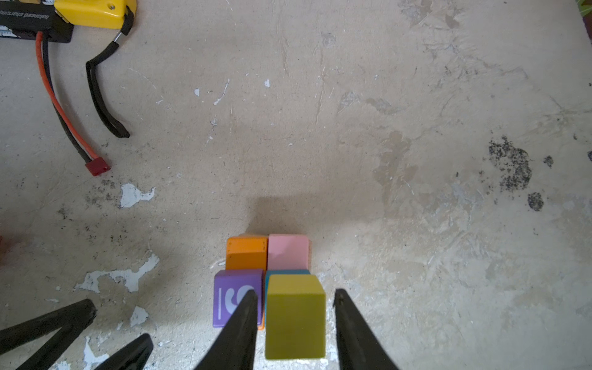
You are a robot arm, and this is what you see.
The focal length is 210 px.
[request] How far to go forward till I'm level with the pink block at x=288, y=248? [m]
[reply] 0.053 metres
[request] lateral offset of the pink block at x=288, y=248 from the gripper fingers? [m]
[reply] Left 0.003 metres
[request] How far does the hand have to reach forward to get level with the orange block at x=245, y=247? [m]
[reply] 0.053 metres
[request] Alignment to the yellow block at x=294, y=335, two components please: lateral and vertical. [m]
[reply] Right 0.001 metres, then down 0.020 metres
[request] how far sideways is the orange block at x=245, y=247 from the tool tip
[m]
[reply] Left 0.034 metres
